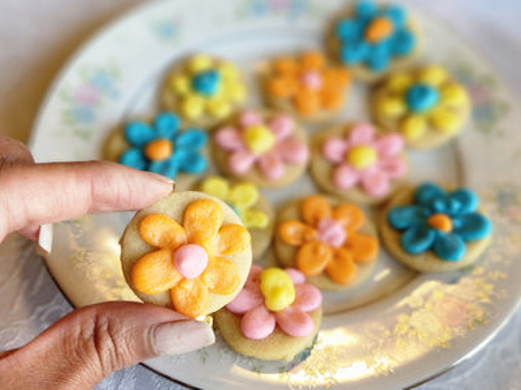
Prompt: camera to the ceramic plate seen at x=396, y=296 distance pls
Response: 27.8cm

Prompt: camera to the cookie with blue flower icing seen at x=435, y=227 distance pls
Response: 28.2cm

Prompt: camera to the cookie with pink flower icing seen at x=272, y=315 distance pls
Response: 26.4cm

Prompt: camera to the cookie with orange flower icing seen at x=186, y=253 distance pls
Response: 24.7cm

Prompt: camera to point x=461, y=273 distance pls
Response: 28.1cm

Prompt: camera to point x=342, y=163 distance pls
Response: 30.6cm

